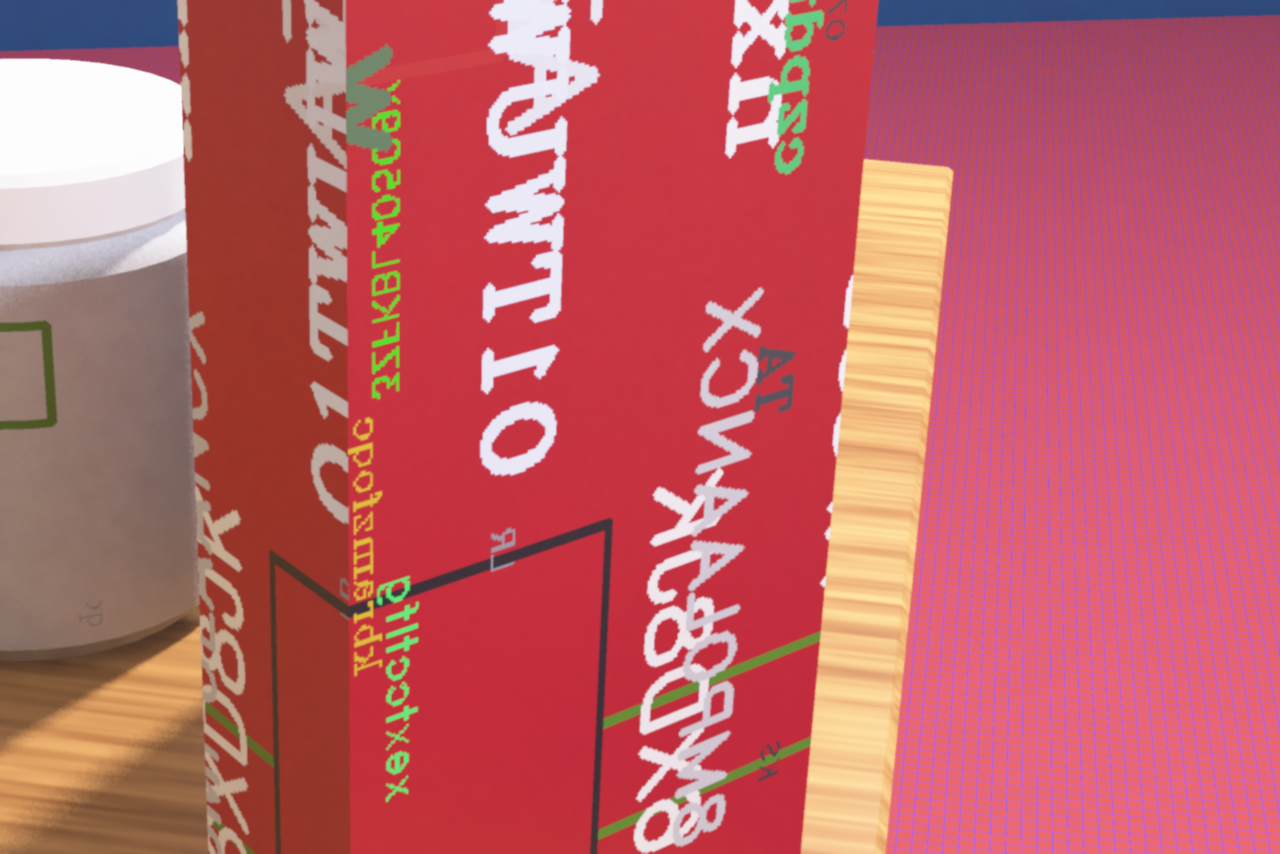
Find the depth of point <694, 246>.

33.4 cm

Find the depth of point <924, 95>.

387.8 cm

Find the depth of point <156, 713>.

46.6 cm

Find the depth of point <1060, 119>.

379.4 cm

